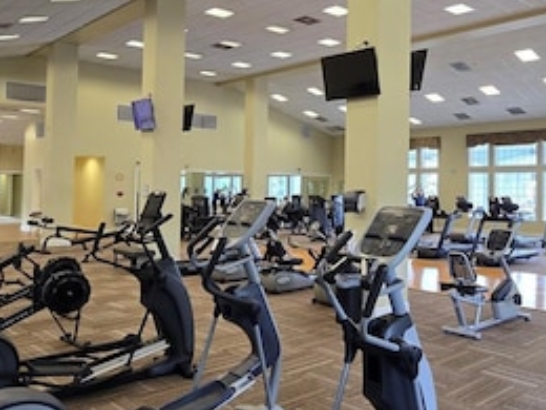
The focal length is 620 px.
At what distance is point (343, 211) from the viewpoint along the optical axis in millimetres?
6542

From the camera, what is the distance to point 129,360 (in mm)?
4278

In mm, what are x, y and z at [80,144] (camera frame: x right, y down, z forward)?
(-4770, -1662, 17814)

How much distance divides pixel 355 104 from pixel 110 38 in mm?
9343

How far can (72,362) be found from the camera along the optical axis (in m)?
4.17

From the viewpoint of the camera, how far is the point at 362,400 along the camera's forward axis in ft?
12.2

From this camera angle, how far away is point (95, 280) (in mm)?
8966

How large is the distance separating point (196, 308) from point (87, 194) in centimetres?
1242

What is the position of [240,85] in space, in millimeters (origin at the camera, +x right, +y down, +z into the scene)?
(-820, -3697, 19504)

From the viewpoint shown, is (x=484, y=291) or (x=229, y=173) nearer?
(x=484, y=291)

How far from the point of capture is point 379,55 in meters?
6.38

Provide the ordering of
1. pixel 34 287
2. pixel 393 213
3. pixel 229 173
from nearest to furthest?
pixel 393 213 → pixel 34 287 → pixel 229 173

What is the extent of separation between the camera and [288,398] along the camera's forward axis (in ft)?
12.7

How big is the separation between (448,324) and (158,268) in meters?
2.76

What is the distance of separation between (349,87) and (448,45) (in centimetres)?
736

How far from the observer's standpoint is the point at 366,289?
246cm

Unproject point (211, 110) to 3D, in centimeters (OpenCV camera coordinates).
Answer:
(-167, -290, 1955)

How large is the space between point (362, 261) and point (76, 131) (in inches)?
598

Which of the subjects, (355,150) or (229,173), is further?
(229,173)

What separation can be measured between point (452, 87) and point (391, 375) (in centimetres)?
1453

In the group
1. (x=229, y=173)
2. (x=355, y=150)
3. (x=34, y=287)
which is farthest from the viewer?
(x=229, y=173)

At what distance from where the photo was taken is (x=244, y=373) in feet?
11.4

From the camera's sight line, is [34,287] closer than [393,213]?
No
